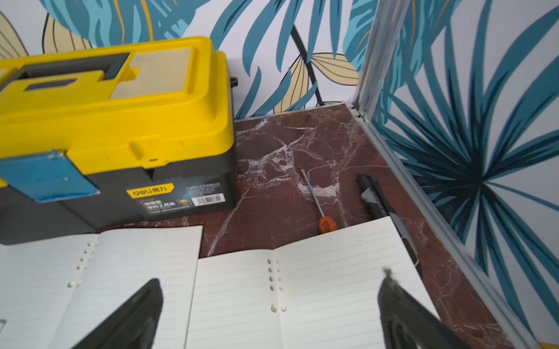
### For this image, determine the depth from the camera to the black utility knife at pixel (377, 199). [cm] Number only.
32.3

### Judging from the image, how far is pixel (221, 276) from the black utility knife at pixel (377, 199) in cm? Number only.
23.5

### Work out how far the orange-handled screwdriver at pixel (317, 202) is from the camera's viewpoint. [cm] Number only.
32.5

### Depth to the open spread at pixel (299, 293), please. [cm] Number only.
25.4

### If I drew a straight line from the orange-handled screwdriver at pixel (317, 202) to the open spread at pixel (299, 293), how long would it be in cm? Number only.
11.7

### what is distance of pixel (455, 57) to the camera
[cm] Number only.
30.4

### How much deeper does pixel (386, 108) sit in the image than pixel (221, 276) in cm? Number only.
19.5

